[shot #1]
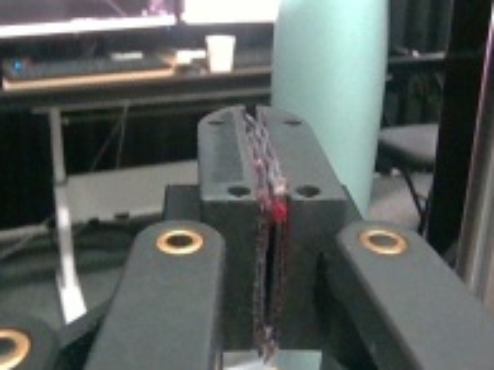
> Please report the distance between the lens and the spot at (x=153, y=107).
around 6.1 feet
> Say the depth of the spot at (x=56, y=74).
around 4.4 feet
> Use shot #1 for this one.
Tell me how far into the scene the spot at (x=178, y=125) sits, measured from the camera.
around 6.4 feet
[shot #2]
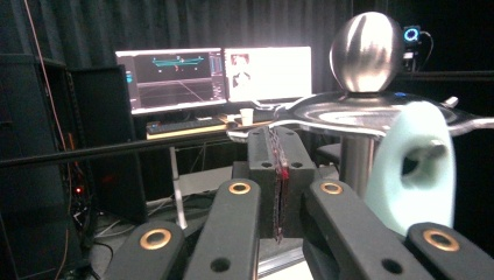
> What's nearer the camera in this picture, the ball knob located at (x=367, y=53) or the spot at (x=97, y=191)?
the ball knob located at (x=367, y=53)
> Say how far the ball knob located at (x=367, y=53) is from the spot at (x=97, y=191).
around 6.9 feet
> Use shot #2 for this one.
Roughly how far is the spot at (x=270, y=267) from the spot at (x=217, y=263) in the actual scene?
around 2.0 feet
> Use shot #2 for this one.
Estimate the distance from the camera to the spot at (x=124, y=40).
around 5.7 feet
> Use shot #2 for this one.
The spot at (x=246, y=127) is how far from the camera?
around 4.0 feet
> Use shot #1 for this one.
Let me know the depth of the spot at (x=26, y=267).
around 6.2 feet
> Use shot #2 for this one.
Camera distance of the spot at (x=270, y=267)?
around 1.9 feet
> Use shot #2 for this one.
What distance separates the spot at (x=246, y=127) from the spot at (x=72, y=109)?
around 4.1 feet
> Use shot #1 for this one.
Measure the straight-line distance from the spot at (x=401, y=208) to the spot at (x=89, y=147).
around 4.5 feet
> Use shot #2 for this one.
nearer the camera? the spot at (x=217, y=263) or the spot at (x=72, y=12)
the spot at (x=217, y=263)
